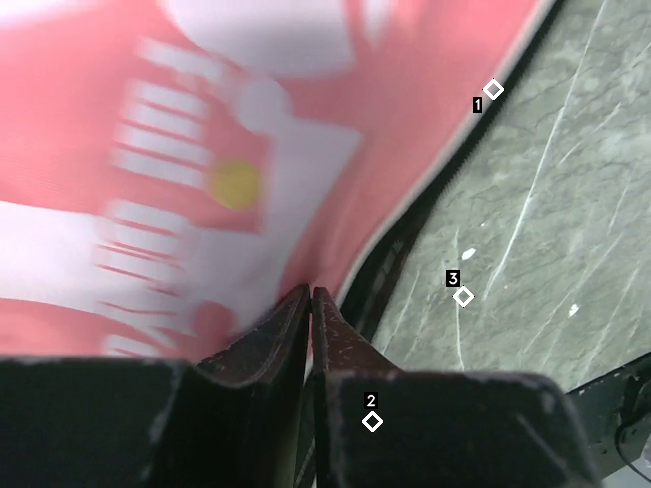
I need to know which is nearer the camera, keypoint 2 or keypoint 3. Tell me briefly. Keypoint 2.
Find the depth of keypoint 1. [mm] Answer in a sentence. It's roughly 162 mm from the lens.
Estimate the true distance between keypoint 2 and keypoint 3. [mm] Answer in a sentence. They're about 183 mm apart.
